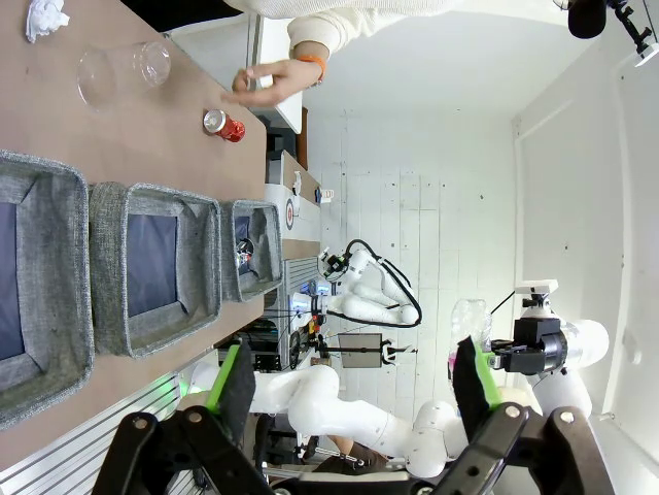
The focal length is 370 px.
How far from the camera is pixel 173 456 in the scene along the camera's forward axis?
9.0 centimetres

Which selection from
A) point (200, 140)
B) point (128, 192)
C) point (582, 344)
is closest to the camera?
point (128, 192)

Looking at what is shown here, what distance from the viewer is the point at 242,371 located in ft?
0.416

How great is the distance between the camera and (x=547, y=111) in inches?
104.88

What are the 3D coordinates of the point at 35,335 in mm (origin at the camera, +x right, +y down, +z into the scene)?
(-325, 90, 309)

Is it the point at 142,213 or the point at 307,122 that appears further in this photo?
the point at 307,122

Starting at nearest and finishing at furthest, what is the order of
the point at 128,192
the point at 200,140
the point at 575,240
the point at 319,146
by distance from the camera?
the point at 128,192
the point at 200,140
the point at 575,240
the point at 319,146

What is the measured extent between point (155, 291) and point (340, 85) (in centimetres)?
295.8

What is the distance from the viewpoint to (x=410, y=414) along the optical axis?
3.590m

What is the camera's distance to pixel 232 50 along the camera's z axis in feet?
6.311

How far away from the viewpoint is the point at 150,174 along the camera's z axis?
0.559 m

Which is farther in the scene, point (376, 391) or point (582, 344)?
point (376, 391)

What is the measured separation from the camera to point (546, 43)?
1.950 meters

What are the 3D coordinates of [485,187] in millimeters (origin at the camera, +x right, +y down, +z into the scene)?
(1535, -659, 3504)

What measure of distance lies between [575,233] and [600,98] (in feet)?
3.267

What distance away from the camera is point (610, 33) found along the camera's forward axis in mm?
1531

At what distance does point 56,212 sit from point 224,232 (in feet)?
1.423

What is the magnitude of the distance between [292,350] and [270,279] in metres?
1.212

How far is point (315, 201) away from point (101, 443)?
249.4 cm

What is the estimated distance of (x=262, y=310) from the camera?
114.1 centimetres

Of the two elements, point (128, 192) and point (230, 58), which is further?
point (230, 58)

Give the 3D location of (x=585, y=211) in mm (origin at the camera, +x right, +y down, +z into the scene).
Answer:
(1763, -286, 2183)

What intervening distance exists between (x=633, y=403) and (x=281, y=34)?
249.5 cm
